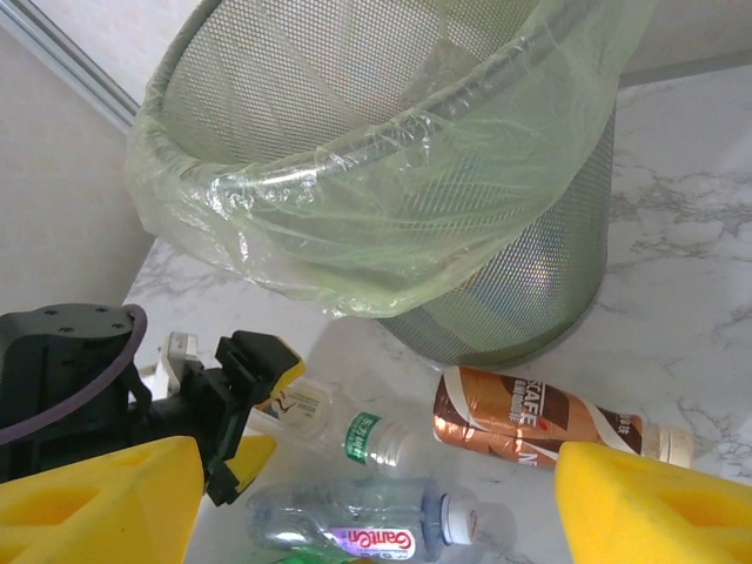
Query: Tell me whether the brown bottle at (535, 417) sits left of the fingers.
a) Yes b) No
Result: b) No
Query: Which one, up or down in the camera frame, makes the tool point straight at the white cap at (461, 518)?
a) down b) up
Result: a) down
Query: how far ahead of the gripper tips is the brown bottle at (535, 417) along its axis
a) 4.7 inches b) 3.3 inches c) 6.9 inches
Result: c) 6.9 inches
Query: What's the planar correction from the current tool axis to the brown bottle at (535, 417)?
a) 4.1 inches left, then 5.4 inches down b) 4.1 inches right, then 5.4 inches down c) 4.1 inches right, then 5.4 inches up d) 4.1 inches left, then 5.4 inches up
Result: b) 4.1 inches right, then 5.4 inches down
